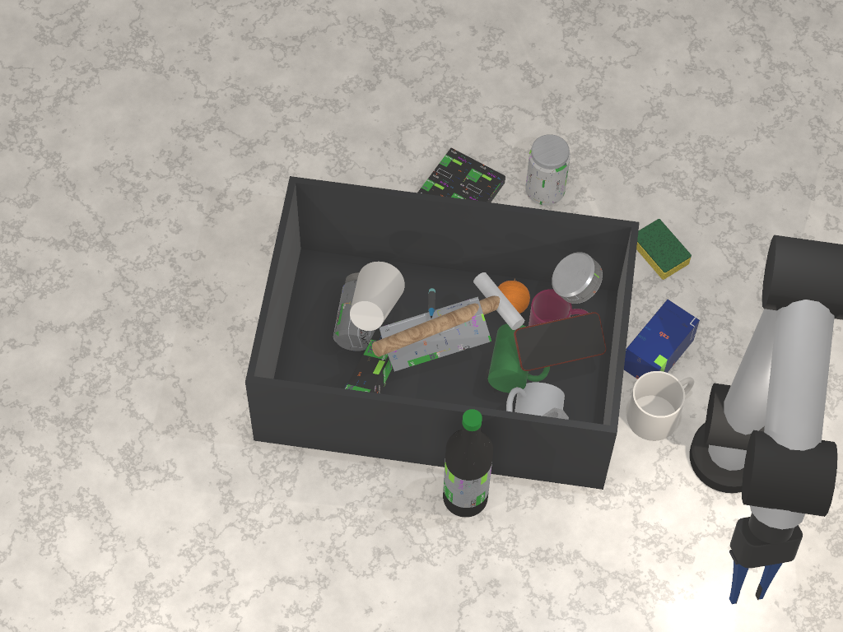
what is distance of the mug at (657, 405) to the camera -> 3.22 m
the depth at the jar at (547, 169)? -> 3.32 m
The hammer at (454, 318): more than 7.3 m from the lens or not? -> No
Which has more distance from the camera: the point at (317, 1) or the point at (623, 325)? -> The point at (317, 1)
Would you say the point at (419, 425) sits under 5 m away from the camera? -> Yes
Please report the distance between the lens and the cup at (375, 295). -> 3.11 m
